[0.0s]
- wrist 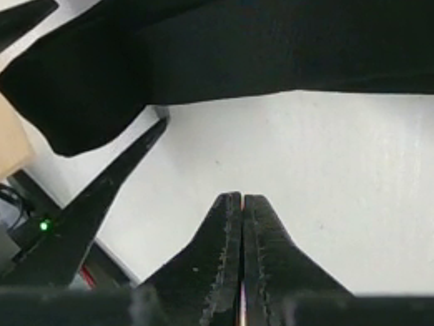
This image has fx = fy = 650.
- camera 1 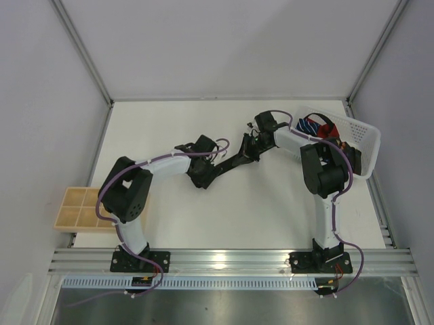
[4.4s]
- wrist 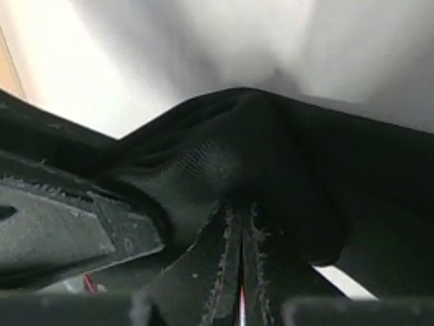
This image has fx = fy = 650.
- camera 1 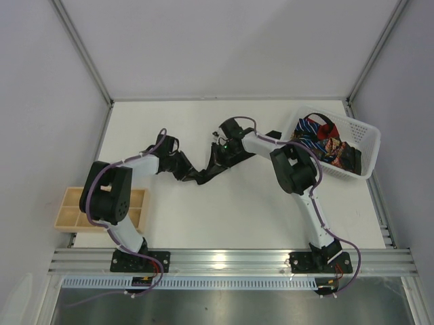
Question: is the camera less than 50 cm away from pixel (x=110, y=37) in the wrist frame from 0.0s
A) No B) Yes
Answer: B)

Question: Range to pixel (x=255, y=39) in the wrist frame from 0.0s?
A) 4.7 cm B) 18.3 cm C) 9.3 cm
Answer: B)

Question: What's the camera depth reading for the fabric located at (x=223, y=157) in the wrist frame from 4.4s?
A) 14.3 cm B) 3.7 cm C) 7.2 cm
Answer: A)

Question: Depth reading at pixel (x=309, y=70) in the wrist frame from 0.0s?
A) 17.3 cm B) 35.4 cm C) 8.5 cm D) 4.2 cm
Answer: A)

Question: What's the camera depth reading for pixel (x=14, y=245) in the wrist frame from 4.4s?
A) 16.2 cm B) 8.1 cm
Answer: A)

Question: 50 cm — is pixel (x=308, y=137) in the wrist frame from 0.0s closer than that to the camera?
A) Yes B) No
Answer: A)

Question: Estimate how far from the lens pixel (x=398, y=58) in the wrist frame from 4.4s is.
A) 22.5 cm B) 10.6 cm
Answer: B)

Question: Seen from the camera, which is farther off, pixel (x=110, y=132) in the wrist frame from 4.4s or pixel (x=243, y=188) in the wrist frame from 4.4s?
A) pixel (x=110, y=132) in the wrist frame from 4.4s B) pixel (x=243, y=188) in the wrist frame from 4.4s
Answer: A)

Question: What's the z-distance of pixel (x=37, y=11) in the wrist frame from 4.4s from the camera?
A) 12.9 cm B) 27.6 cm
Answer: B)

